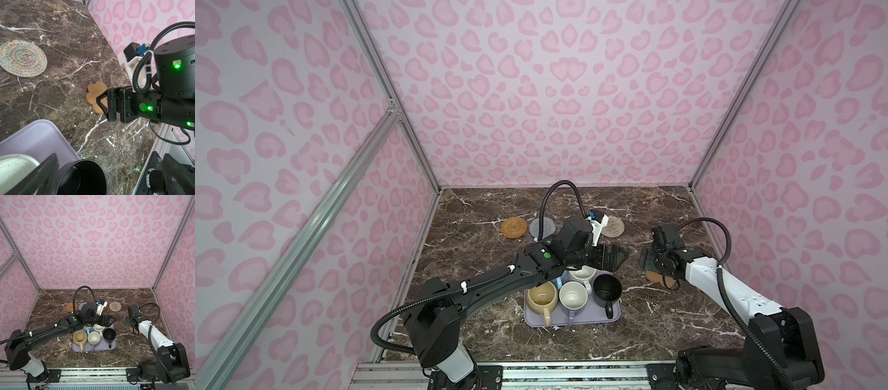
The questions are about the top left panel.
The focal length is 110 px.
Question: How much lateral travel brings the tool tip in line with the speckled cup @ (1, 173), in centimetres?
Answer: Looks like 19.5 cm to the left.

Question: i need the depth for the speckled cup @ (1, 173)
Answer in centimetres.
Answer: That's 19.8 cm.

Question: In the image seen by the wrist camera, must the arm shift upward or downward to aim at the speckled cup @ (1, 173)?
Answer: Head down to aim at the speckled cup @ (1, 173).

